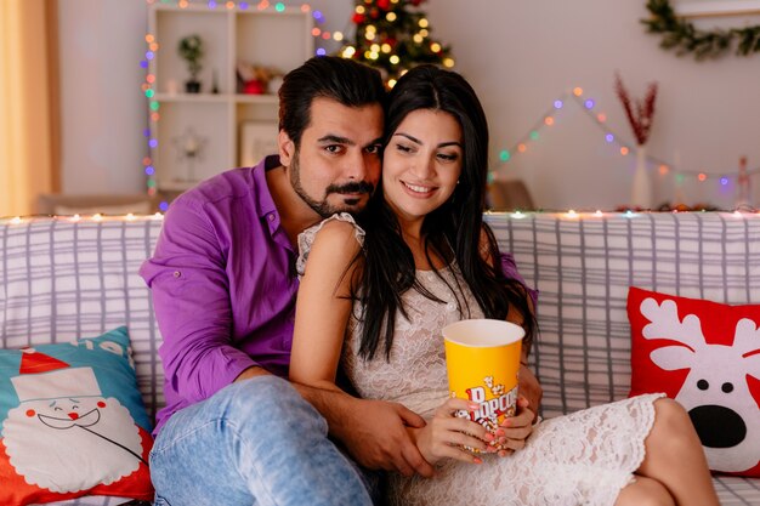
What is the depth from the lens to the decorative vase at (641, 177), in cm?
490.6
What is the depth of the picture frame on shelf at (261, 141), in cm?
500.8
